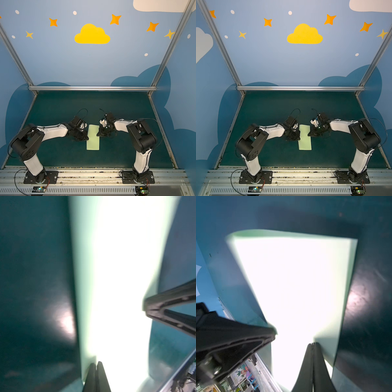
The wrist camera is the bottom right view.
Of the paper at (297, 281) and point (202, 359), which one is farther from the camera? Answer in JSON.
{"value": "point (202, 359)"}

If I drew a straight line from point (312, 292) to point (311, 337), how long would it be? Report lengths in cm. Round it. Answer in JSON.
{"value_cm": 4}

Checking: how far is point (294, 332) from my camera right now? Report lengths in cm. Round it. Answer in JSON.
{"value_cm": 11}

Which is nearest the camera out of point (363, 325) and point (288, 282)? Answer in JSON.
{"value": "point (363, 325)"}

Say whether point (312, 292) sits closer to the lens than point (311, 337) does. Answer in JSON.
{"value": true}

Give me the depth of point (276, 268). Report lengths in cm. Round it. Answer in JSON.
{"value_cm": 8}

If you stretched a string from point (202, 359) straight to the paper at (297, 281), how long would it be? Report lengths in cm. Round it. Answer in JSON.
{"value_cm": 12}

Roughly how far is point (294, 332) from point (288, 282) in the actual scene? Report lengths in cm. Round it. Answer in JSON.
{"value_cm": 5}

